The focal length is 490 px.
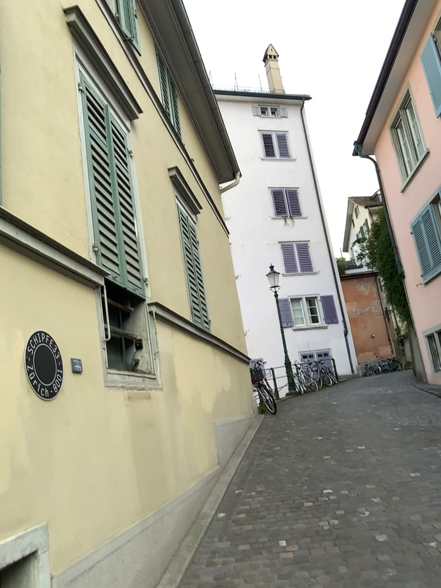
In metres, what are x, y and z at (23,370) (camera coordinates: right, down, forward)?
(-0.92, 0.36, 2.27)

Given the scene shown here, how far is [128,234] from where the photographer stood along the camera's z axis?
4262mm

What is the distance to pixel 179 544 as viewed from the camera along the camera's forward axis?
12.2ft

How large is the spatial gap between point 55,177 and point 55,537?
1.99 meters

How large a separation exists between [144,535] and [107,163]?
9.11ft

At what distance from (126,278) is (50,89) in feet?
4.98

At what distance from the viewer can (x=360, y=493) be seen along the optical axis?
4512 mm

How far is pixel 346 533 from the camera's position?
372 cm

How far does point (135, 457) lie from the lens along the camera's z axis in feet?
10.9

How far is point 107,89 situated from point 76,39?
2.04 ft

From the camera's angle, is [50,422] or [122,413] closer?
[50,422]

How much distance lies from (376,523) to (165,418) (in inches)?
73.4

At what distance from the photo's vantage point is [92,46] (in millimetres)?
4043

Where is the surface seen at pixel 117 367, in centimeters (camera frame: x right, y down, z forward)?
(-78, 57, 371)

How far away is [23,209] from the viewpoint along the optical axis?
253 cm

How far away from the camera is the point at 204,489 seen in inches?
189

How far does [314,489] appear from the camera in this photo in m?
4.80

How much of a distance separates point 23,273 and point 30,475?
3.10 ft

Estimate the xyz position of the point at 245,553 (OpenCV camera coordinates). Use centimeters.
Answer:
(18, 190, 359)
